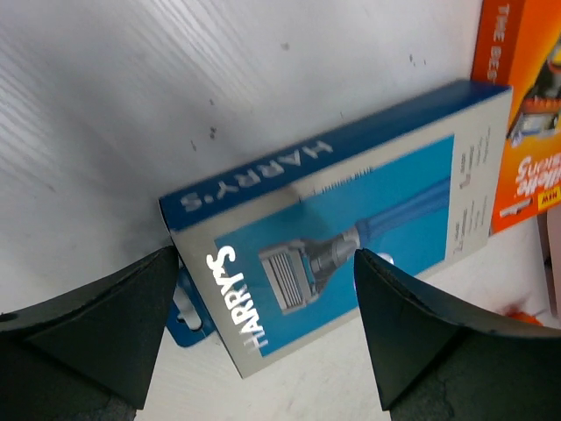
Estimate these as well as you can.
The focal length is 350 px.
If the orange pack at (519, 39) were slid straight up to the top edge of the photo, would it still be in the left half?
no
In a list sorted by increasing x-coordinate, would an object exactly at the image centre come after or before the orange pack at (519, 39)?
before
If this photo were rotated 180 degrees, which side would the box at (398, 183) be on, right or left?
left
